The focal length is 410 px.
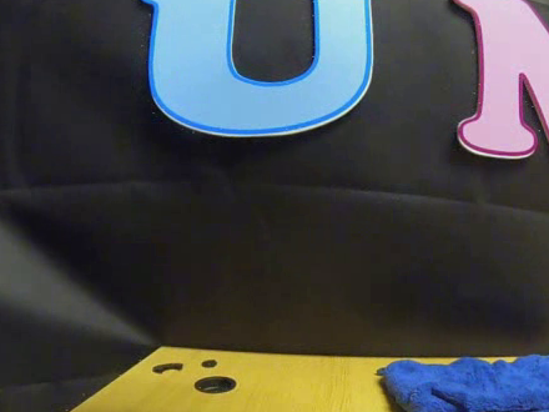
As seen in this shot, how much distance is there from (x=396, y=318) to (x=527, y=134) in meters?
0.360

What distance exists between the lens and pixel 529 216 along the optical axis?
1.572 feet

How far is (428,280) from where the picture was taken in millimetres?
516

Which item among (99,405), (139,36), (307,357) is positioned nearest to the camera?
(99,405)

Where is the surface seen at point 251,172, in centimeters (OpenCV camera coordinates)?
(-3.0, -5.0, 52.1)

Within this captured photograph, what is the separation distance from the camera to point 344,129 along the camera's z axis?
0.501 meters

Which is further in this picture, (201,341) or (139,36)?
(201,341)

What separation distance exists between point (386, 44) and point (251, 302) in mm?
456

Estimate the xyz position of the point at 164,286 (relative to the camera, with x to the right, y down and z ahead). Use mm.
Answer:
(-167, 131, 570)

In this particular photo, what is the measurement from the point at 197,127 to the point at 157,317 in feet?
1.099

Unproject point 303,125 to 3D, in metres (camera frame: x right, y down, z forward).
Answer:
(0.035, -0.117, 0.495)

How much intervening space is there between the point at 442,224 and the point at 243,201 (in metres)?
0.266

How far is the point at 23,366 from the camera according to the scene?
502 mm

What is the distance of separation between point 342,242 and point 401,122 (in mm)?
198

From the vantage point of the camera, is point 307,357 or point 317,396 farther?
point 307,357

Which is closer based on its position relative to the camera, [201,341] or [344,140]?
[344,140]

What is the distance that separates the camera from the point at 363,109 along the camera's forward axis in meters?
0.496

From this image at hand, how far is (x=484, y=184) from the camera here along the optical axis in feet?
1.593

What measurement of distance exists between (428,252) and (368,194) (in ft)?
0.402

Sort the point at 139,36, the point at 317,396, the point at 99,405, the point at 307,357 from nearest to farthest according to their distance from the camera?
the point at 99,405, the point at 317,396, the point at 139,36, the point at 307,357

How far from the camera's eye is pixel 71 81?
0.506 m

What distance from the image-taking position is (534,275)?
487 millimetres

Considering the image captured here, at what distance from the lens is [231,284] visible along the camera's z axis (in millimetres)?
559
